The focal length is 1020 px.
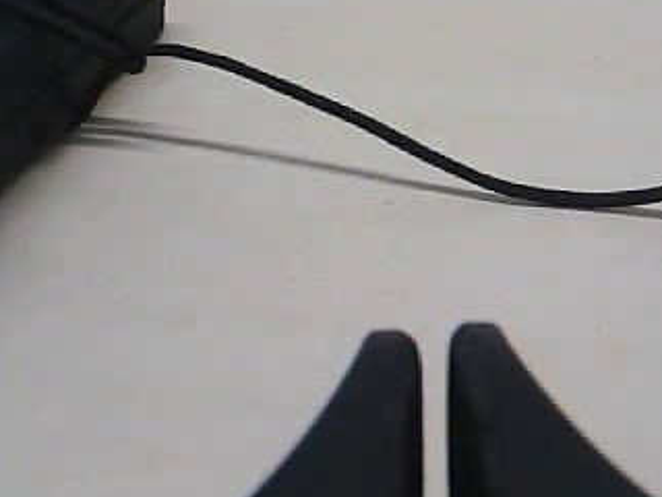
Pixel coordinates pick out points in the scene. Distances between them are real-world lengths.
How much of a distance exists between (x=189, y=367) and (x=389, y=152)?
16.0 centimetres

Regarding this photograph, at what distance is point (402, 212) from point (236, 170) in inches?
3.25

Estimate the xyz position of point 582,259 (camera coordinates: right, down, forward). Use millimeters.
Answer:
(104, 5, 417)

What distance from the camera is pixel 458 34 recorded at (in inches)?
22.77

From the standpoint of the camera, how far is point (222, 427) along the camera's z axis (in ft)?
1.157

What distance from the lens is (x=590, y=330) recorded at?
38.4 cm

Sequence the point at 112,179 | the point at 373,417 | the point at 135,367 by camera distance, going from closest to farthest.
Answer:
the point at 373,417
the point at 135,367
the point at 112,179

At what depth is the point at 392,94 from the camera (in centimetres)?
52.5

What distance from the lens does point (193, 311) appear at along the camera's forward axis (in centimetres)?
39.8

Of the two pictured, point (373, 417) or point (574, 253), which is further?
point (574, 253)

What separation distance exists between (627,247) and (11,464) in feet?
0.818

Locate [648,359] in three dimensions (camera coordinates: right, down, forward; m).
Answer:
(0.116, 0.040, 0.372)

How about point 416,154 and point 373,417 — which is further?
point 416,154

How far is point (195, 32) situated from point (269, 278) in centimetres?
22.9

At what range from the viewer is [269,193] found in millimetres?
458

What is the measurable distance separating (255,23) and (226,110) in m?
0.100

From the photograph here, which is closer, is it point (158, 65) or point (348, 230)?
point (348, 230)

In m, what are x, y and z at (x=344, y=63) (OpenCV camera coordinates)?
(0.007, -0.102, 0.554)

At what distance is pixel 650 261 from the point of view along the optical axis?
41.5 cm

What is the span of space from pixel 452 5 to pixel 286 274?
267 millimetres

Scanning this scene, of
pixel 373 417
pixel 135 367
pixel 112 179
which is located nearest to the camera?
pixel 373 417

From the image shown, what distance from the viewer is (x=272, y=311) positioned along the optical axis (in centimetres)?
39.7

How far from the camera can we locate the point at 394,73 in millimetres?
542
